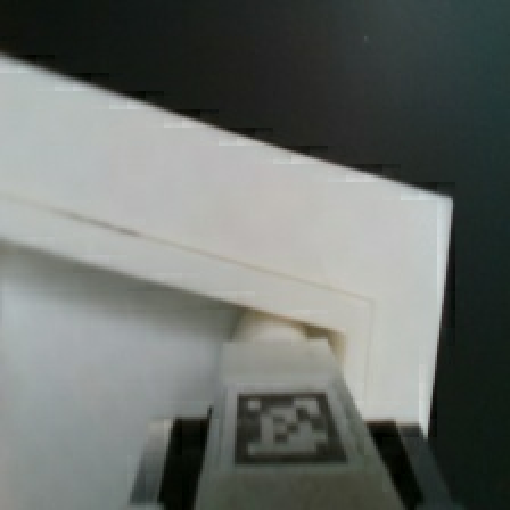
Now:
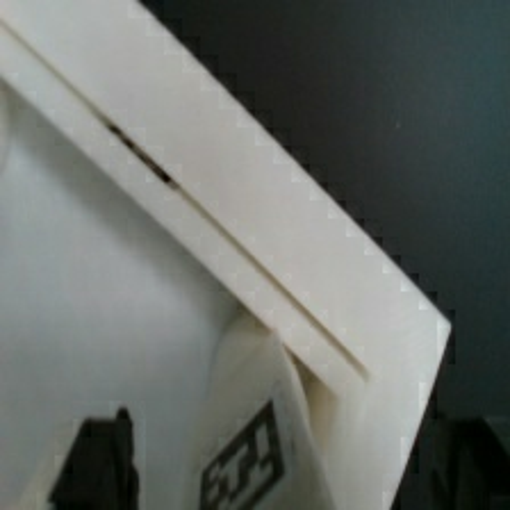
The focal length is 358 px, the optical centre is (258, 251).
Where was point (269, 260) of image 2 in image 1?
[248, 246]
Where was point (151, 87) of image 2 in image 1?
[102, 157]
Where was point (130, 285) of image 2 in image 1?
[136, 352]
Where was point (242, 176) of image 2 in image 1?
[204, 183]
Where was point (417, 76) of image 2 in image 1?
out of view
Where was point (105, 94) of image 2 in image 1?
[63, 192]
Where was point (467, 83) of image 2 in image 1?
out of view
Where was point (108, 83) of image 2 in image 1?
[63, 180]
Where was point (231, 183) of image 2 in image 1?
[195, 196]
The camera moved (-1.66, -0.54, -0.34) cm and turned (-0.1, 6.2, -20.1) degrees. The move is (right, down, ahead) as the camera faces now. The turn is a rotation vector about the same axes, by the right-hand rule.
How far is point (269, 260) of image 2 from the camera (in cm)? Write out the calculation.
In image 1: (248, 246)
Lens distortion: small
Without the rotation = (248, 246) rotated by (0.1, -6.2, 20.1) degrees = (212, 235)
Disparity in x = 212 - 269 = -57 px
Pixels from centre = 212 - 258 = -46 px
Depth = (focal length * move right - pixels from centre * move ahead) / disparity = (358 * (-1.66) - (-46) * (-0.34)) / (-57) = (-594.28 - 15.64) / (-57) = -609.92 / (-57) = 10.7 cm
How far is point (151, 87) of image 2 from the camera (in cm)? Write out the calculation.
In image 1: (102, 157)
Lens distortion: small, but non-square pixels can throw off triangulation
Depth by eye ~ 9.8 cm
